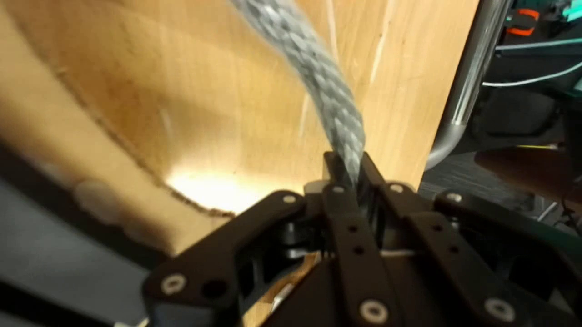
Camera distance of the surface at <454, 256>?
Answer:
87 millimeters
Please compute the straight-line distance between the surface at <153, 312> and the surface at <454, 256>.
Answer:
77 millimeters
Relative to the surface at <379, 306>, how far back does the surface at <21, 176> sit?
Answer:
35 millimeters
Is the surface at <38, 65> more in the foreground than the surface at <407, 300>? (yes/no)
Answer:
no
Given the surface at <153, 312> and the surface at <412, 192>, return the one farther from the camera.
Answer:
the surface at <412, 192>
